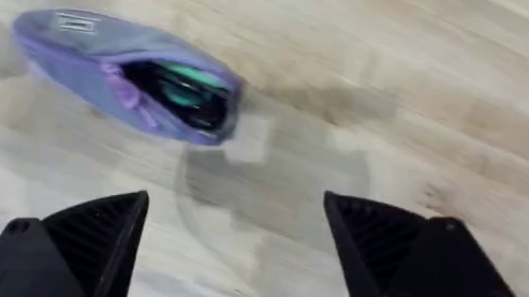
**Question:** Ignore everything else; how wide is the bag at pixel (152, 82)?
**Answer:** 9.0 centimeters.

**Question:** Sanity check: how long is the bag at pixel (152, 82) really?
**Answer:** 22.9 centimeters.

